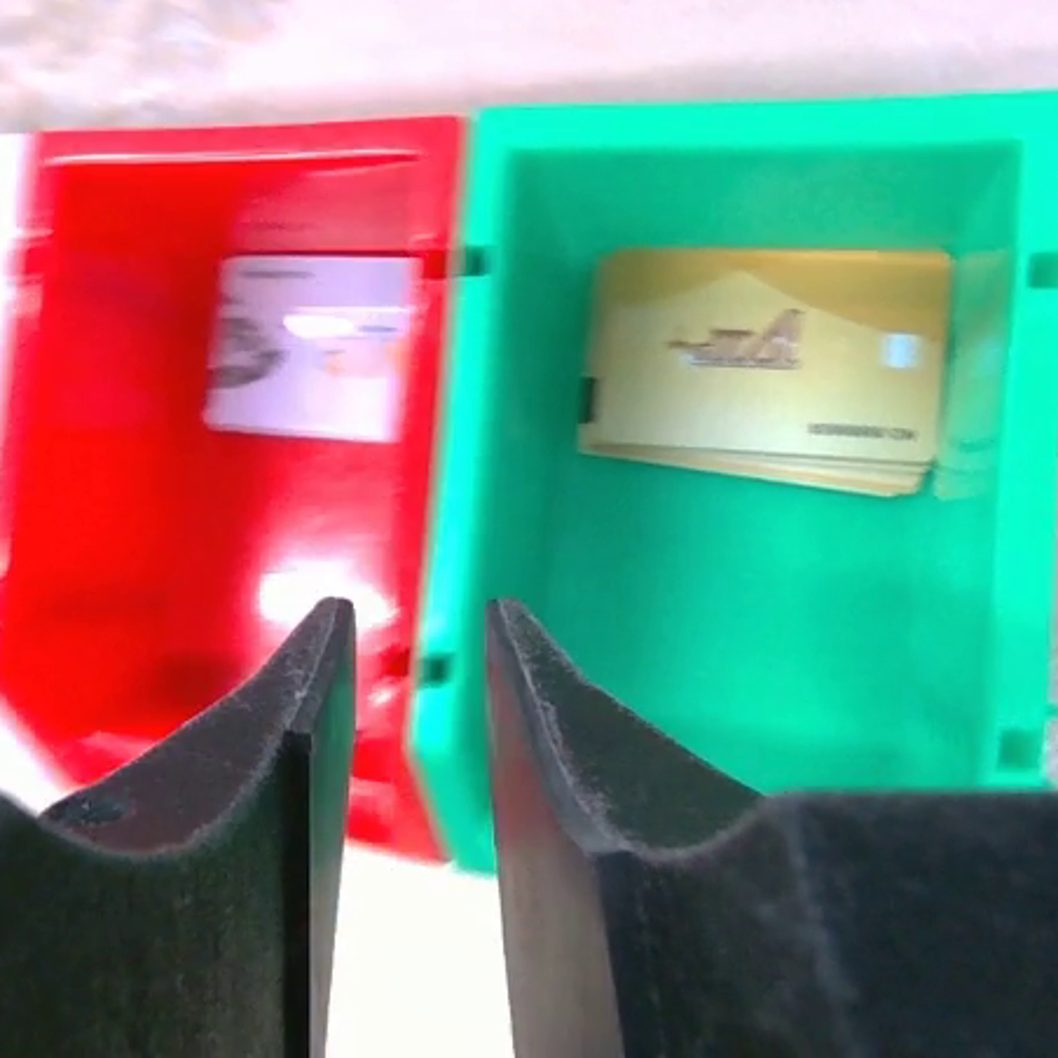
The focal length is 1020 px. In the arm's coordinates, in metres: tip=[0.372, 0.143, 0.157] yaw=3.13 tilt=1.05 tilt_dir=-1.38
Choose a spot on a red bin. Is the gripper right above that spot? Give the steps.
Red bin: pixel (120, 520)
Where the gripper would land: (594, 623)
Gap right in the picture: about -0.131 m
Gap up in the picture: about 0.030 m
Picture right, in the arm's axes = (cos(yaw), sin(yaw)) = (cos(3.13), sin(3.13)) = (-1.000, 0.012)
Picture up, in the arm's axes = (-sin(yaw), cos(yaw)) = (-0.012, -1.000)
Move = gap right * picture right + gap up * picture up = -0.131 * (-1.000, 0.012) + 0.030 * (-0.012, -1.000) = (0.131, -0.032) m
Target = tip + move = (0.372, 0.143) + (0.131, -0.032) = (0.503, 0.111) m
Distance to move = sqrt(0.131^2 + (-0.032)^2) = 0.135 m
Lined up (within 0.02 m)? 0.135 >= 0.02, so no
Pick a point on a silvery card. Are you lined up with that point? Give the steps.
Silvery card: pixel (305, 349)
Where the gripper would land: (594, 623)
Gap right in the picture: about -0.088 m
Gap up in the picture: about 0.087 m
Picture right, in the arm's axes = (cos(yaw), sin(yaw)) = (cos(3.13), sin(3.13)) = (-1.000, 0.012)
Picture up, in the arm's axes = (-sin(yaw), cos(yaw)) = (-0.012, -1.000)
Move = gap right * picture right + gap up * picture up = -0.088 * (-1.000, 0.012) + 0.087 * (-0.012, -1.000) = (0.087, -0.088) m
Target = tip + move = (0.372, 0.143) + (0.087, -0.088) = (0.459, 0.055) m
Distance to move = sqrt(0.087^2 + (-0.088)^2) = 0.124 m
Lined up (within 0.02 m)? 0.124 >= 0.02, so no
